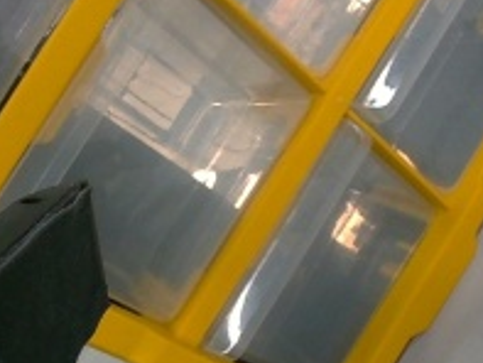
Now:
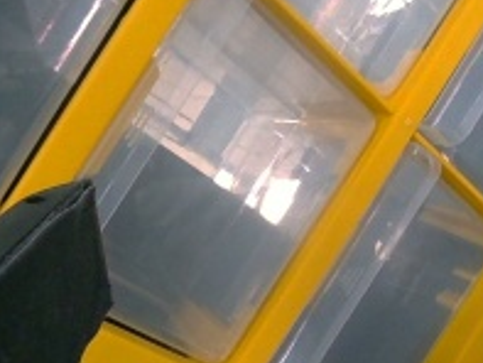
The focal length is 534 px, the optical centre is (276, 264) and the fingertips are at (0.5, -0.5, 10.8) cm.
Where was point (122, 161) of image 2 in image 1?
[70, 131]
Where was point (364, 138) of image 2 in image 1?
[300, 115]
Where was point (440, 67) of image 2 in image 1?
[369, 50]
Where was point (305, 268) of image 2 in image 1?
[247, 233]
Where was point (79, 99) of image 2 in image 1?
[31, 74]
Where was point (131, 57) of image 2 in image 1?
[78, 36]
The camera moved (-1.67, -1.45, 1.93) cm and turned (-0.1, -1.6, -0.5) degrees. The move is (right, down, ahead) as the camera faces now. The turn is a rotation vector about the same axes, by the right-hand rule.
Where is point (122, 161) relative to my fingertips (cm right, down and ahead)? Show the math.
Same point in image 1: (70, 131)
Lens distortion: small
With the camera's turn undone = (70, 131) rotated by (0.1, 1.6, 0.5) degrees = (88, 130)
Parallax in x = 88 - 122 = -34 px
Pixels from centre = 88 - 276 = -188 px
Depth = (focal length × move right - pixels from centre × move ahead) / parallax = (534 × (-1.67) - (-188) × 1.93) / (-34) = (-891.78 - (-362.84)) / (-34) = -528.94 / (-34) = 15.6 cm
Right of the camera = (x - centre x) × depth / focal length = (122 - 276) × 15.6 / 534 = -4.5 cm
Down from the camera = (y - centre y) × depth / focal length = (161 - 264) × 15.6 / 534 = -3.0 cm
From the fingertips = (right, down, depth) - fingertips = (-4.5, -3.0, 15.6) - (0.5, -0.5, 10.8) = (-5.0, -2.5, 4.8) cm
Is that point where the fingertips would close? no
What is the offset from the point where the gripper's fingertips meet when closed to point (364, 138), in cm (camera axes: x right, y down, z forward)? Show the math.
Same point in image 1: (300, 115)
Lens distortion: small
With the camera's turn undone = (300, 115) rotated by (0.1, 1.6, 0.5) degrees = (316, 114)
Parallax in x = 316 - 364 = -48 px
Pixels from centre = 316 - 276 = 40 px
Depth = (focal length × move right - pixels from centre × move ahead) / parallax = (534 × (-1.67) - 40 × 1.93) / (-48) = (-891.78 - 77.2) / (-48) = -968.98 / (-48) = 20.2 cm
Right of the camera = (x - centre x) × depth / focal length = (364 - 276) × 20.2 / 534 = 3.3 cm
Down from the camera = (y - centre y) × depth / focal length = (138 - 264) × 20.2 / 534 = -4.8 cm
From the fingertips = (right, down, depth) - fingertips = (3.3, -4.8, 20.2) - (0.5, -0.5, 10.8) = (2.8, -4.3, 9.4) cm
Is that point where the fingertips would close? no
